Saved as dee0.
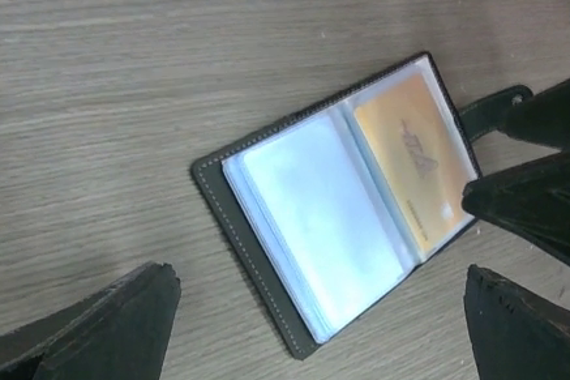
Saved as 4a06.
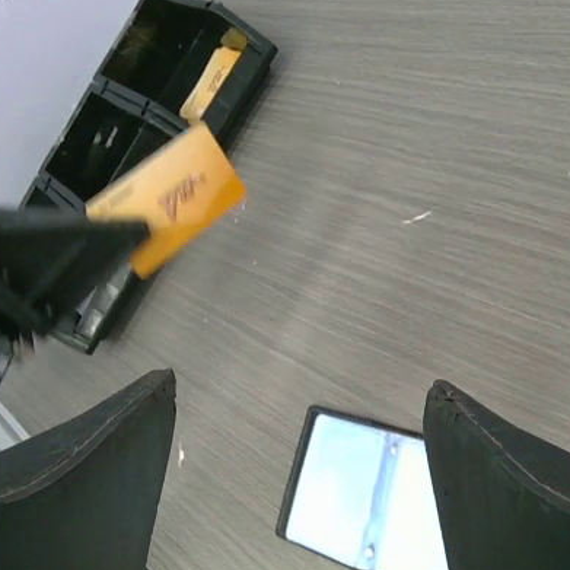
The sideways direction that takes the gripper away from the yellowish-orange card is right.
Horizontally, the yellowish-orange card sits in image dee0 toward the right.
